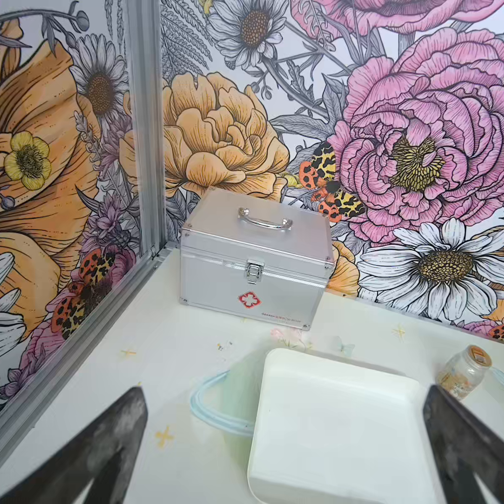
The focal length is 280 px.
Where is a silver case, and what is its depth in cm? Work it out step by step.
Location: (223, 244)
Opposite edges: (180, 241), (330, 275)
Size in the image = √((330 − 180)² + (275 − 241)²) = 154 px
Physical size ≈ 24.9 cm
Depth = focal length × physical size ÷ size in the image = 280 × 24.9 ÷ 154 = 45.3 cm
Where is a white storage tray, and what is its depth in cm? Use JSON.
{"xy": [340, 442], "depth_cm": 40.7}
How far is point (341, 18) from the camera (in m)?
0.419
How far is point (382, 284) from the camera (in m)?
0.653
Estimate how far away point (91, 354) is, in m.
0.425
